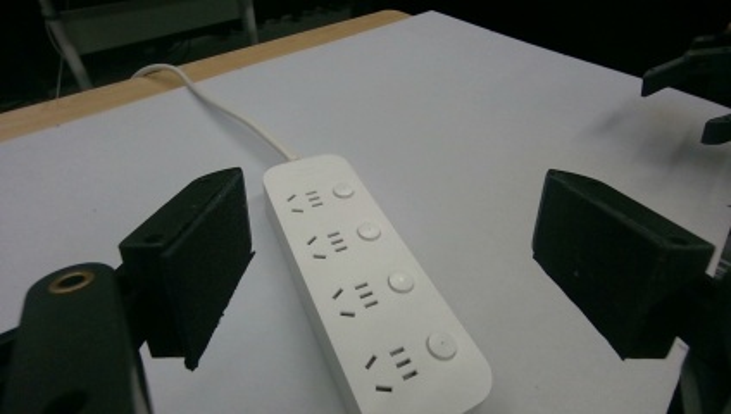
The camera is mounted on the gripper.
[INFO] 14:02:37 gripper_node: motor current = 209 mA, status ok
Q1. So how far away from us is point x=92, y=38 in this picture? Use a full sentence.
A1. Point x=92, y=38 sits 140.6 centimeters from the camera.

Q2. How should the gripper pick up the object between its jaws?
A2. Grip its long sides, without tugging the cord

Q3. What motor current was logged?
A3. 209 mA

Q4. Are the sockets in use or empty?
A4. All empty

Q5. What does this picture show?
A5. A white power strip with a cord lies on a pale tabletop between two dark gripper jaws.

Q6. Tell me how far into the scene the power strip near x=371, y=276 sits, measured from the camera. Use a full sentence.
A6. The camera sees the power strip near x=371, y=276 at a depth of 21.9 centimeters.

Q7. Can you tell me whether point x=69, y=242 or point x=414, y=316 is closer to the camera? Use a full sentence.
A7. Comparing point x=69, y=242 with point x=414, y=316, the nearer to the camera is point x=414, y=316.

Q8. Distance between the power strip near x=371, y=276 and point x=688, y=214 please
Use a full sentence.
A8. The actual distance between the power strip near x=371, y=276 and point x=688, y=214 is close to 29.2 centimeters.

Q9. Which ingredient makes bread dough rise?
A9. Yeast

